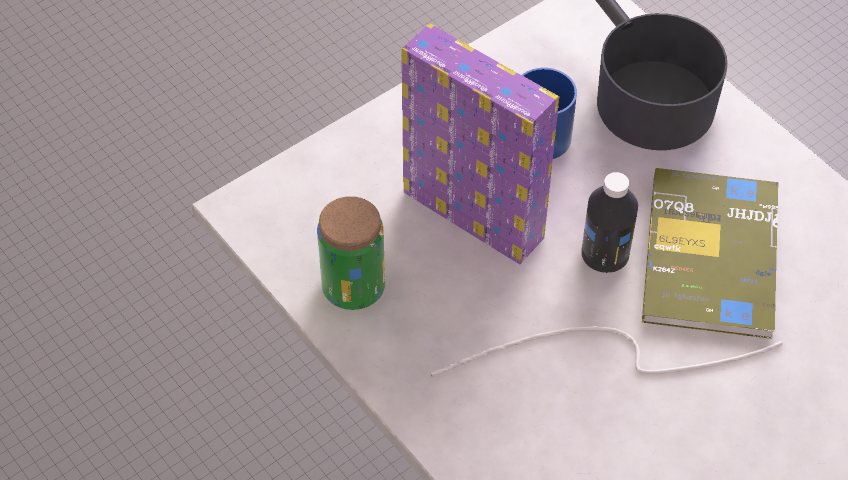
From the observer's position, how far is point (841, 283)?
2.043 m

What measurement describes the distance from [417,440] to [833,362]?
0.528 meters

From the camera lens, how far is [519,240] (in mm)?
2020

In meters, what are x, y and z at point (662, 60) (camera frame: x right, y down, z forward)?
(0.340, -0.256, 2.263)

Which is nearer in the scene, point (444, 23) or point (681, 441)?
point (681, 441)

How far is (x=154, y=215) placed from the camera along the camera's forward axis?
2.974 metres

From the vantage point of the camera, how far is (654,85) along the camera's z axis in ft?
7.345

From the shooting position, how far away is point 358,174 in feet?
7.047

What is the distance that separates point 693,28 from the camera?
2194mm

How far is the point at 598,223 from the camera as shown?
197.8 cm

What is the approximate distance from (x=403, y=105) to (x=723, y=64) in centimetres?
46.9

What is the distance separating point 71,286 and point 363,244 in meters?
1.124

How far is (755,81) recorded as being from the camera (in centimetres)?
317.6

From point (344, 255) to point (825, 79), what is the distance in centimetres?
158.6

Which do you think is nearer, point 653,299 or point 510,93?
point 510,93

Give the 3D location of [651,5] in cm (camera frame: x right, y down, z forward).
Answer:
(47.2, -48.7, 330.1)

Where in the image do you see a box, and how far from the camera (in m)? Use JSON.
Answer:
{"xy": [477, 142], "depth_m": 1.932}

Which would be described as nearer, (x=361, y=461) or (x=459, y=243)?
(x=459, y=243)
